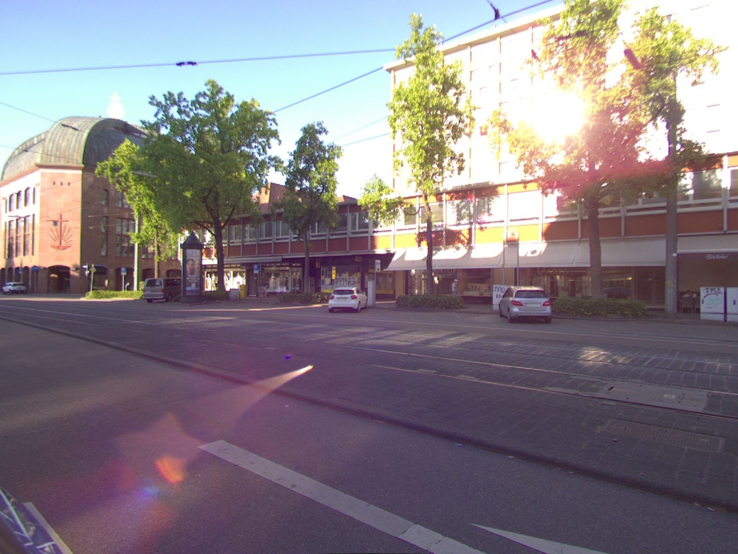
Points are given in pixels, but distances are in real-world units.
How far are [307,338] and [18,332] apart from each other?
8523 mm

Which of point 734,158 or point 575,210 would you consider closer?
point 734,158

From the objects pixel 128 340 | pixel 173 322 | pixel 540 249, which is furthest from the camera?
pixel 540 249

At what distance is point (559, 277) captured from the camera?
114 ft

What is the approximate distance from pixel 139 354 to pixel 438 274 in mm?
27968

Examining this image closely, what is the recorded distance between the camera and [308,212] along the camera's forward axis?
3471 centimetres

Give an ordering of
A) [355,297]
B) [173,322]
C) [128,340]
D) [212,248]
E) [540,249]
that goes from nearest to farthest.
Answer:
[128,340] < [173,322] < [355,297] < [540,249] < [212,248]

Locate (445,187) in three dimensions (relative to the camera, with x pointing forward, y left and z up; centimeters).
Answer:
(3181, -529, 602)

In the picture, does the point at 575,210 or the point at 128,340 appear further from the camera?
the point at 575,210

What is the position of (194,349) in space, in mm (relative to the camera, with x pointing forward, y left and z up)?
(9100, 3429, -1391)

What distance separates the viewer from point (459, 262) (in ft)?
100

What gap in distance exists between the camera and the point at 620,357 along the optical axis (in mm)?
8465

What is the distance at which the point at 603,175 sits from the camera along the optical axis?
22.6m

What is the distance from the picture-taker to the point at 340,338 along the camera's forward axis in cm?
1124

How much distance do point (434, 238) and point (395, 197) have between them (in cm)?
569

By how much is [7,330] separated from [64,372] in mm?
8495

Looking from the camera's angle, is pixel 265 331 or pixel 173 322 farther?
pixel 173 322

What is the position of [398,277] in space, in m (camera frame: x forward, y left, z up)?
(43.70, -2.83, 0.00)

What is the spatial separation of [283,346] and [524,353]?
4864 millimetres

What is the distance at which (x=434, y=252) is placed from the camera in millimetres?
32600

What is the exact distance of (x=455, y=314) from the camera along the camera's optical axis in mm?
23643

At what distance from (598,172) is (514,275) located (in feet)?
33.9

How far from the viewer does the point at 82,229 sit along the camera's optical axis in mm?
60531
